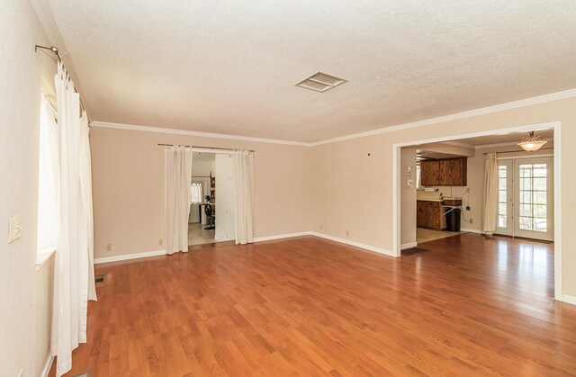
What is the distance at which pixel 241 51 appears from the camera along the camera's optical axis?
7.81 feet

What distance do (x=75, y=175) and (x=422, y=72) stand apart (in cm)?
347

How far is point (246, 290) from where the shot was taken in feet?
12.4

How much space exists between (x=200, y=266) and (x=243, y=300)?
1688 millimetres

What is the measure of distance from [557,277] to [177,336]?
181 inches

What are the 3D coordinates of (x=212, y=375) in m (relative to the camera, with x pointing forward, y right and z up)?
(2.08, -0.58, -1.45)

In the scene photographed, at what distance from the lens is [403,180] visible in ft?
20.3

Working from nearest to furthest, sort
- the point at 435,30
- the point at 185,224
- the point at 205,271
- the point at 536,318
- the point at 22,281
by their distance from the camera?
the point at 22,281 → the point at 435,30 → the point at 536,318 → the point at 205,271 → the point at 185,224

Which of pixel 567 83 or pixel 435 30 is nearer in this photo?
pixel 435 30

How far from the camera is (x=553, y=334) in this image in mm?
2639

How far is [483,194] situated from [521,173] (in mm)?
1032

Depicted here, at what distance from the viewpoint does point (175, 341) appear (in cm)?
254

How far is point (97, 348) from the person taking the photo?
95.5 inches

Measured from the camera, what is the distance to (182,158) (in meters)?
5.74

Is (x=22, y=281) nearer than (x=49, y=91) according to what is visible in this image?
Yes

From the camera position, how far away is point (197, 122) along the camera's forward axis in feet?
16.6

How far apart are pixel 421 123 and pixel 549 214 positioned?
4.81 metres

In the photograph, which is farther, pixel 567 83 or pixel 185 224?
pixel 185 224

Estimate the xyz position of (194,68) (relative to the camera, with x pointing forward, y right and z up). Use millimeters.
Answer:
(2730, -943, 1212)

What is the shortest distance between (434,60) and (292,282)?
3.29 meters

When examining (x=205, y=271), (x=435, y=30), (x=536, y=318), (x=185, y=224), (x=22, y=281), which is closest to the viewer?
(x=22, y=281)

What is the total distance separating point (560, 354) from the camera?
2.33m

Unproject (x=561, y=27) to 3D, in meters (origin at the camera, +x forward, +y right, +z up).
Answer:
(2.01, 2.04, 1.20)
